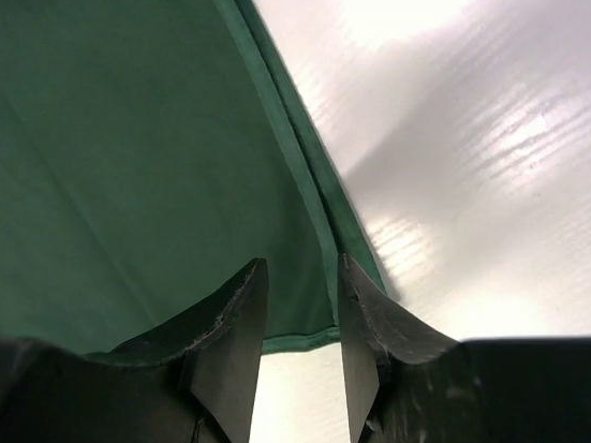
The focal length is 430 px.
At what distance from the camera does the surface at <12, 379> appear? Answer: 1.3 inches
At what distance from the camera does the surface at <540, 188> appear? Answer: 6.4 inches
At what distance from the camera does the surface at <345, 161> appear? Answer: 7.0 inches
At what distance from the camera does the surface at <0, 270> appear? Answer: 9.8 inches
